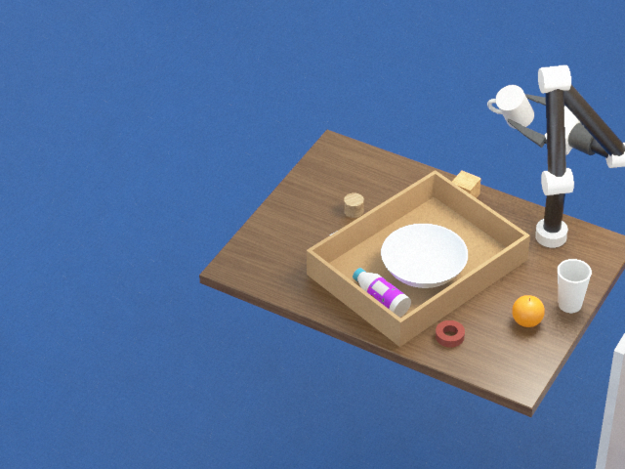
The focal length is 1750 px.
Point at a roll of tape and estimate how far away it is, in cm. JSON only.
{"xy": [450, 339], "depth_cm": 373.4}
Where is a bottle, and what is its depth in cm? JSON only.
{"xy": [383, 291], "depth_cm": 379.5}
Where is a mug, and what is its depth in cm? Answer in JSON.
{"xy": [513, 106], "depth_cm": 411.4}
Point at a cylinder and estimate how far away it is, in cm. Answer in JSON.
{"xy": [354, 205], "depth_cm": 402.2}
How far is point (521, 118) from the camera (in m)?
4.150
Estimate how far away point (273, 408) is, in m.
4.560
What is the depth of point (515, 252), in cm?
388.0
